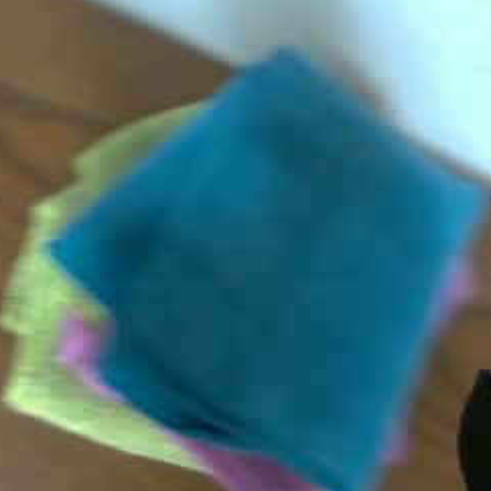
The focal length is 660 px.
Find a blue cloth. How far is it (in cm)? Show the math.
Location: (262, 254)
Edges: (110, 193), (428, 319)
Size in the image = sqrt((428 - 110)**2 + (319 - 193)**2) = 342 px
Actual size ~ 13.1 cm
Distance = focal length * actual size / size in the image = 660 * 13.1 / 342 = 25.3 cm
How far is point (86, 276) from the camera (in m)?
0.242
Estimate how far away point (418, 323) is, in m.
0.251
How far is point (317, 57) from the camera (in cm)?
42.5
